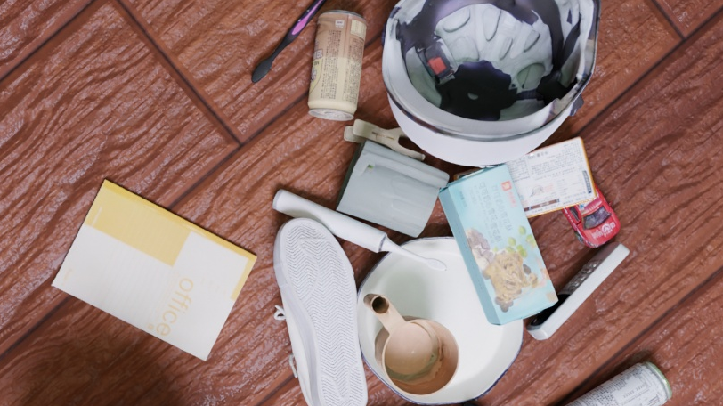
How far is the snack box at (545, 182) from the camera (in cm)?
97.1
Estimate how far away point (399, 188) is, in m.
0.901
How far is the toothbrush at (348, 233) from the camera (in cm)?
96.0
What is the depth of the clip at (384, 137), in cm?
97.4
